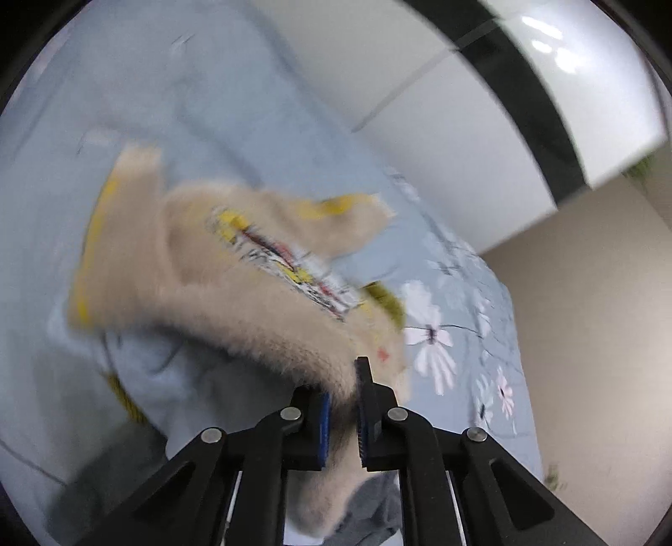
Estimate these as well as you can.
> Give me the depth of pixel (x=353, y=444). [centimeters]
About 9.9 cm.
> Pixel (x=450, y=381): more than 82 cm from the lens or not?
Nope.
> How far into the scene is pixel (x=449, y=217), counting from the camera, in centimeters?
About 110.0 cm.
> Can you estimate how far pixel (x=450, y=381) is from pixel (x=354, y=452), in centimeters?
About 45.9 cm.
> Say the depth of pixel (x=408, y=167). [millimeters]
About 914 mm.
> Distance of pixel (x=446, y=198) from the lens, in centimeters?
About 101.4 cm.
